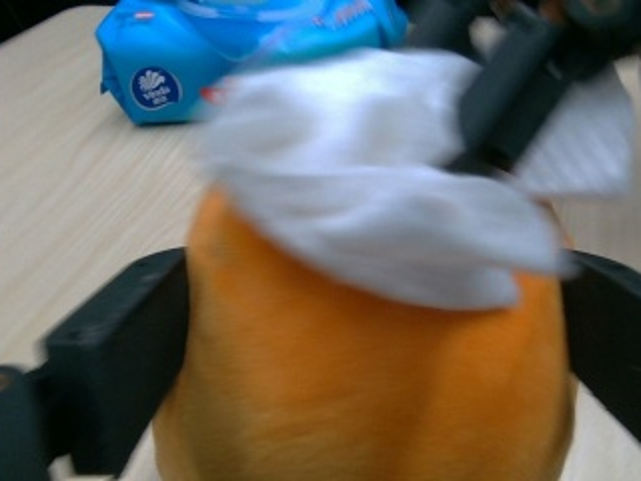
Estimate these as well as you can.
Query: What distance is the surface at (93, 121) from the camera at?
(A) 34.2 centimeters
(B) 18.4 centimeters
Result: A
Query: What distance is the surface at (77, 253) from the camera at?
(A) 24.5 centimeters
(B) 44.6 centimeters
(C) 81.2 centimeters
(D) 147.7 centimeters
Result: A
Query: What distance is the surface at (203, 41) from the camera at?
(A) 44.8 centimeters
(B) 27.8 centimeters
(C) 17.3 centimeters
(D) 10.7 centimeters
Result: B
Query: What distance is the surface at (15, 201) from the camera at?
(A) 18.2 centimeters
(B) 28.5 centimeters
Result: B
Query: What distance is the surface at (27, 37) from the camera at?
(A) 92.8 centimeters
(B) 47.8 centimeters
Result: B
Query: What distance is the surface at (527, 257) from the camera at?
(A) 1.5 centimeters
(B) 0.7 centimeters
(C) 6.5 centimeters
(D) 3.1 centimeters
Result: C
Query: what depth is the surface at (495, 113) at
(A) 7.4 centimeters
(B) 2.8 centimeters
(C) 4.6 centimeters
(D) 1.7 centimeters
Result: A
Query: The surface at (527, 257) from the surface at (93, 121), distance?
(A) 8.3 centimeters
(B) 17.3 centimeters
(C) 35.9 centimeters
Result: C
